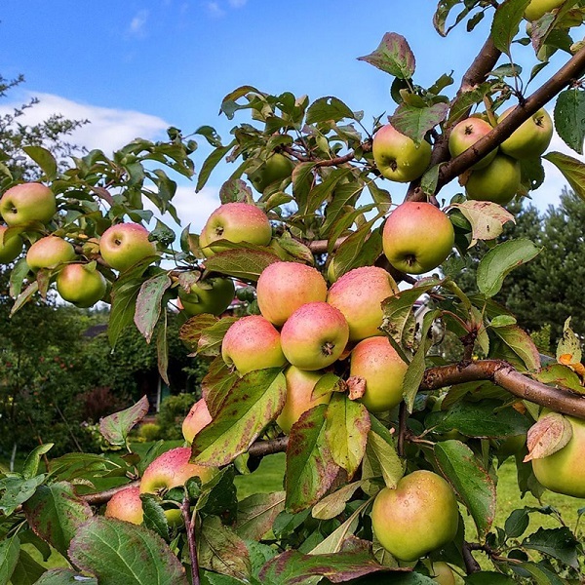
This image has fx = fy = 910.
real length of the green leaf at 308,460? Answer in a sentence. The overall length of the green leaf at 308,460 works out to 3.4 in.
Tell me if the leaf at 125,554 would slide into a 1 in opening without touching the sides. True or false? False.
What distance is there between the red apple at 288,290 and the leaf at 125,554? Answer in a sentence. In the real scene, the red apple at 288,290 and the leaf at 125,554 are separated by 10.6 in, point to point.
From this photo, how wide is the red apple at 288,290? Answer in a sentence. The width across the red apple at 288,290 works out to 2.5 in.
